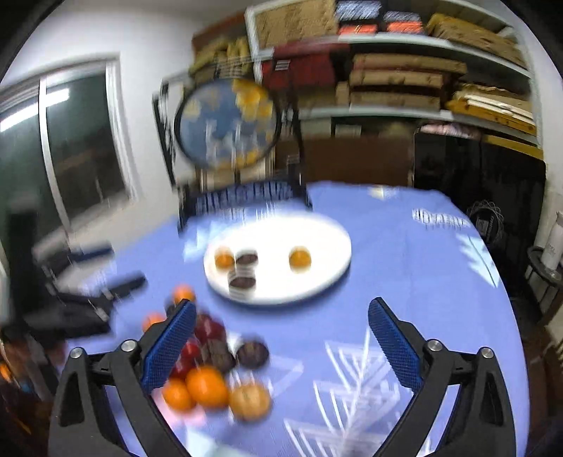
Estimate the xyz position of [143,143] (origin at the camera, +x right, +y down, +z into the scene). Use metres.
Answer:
(-0.962, -0.657, 1.158)

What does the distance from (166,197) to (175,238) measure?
1098 millimetres

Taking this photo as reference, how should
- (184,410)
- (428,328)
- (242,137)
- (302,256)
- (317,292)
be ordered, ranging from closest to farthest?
(184,410) → (428,328) → (317,292) → (302,256) → (242,137)

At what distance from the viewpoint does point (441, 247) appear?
33.3 centimetres

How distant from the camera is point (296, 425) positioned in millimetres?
150

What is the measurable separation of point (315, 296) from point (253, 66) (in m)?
0.596

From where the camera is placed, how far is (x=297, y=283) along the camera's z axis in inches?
12.81

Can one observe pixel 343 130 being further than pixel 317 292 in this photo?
Yes

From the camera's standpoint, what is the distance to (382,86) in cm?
88.4

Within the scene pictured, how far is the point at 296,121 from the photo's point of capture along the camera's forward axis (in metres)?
0.543

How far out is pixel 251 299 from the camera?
274mm

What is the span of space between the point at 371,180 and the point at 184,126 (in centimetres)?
101.3

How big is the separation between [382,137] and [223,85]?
2.960 feet

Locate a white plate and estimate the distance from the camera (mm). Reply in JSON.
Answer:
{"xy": [317, 242], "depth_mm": 413}

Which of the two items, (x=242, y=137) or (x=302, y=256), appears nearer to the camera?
(x=302, y=256)

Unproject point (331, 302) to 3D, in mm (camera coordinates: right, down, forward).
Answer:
(68, 89, 290)

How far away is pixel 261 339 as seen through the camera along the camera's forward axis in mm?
252

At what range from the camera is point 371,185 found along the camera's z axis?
1.156 metres
